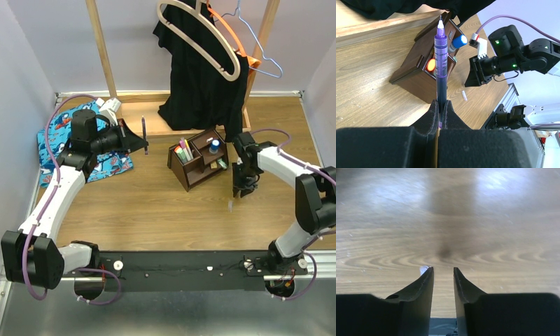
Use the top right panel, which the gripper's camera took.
Comparing the organizer at x=415, y=68 and the pen at x=441, y=59, the smaller distance from the camera belongs to the pen.
In camera coordinates, point x=473, y=118 has a depth of 54.6 cm.
Looking through the camera, point x=350, y=153 is about 3.0 cm away.
Of point x=341, y=94 and point x=438, y=92, the one nearer the lens is point x=438, y=92.
From the viewpoint of this photo, point x=397, y=74 is 32.2 cm away.
From the viewpoint of this photo, point x=388, y=67 is 36.5 cm away.
The segment joining the organizer at x=415, y=68 and point x=407, y=7 has a length of 24.0 cm.
The depth of point x=407, y=7 is 39.6 cm.
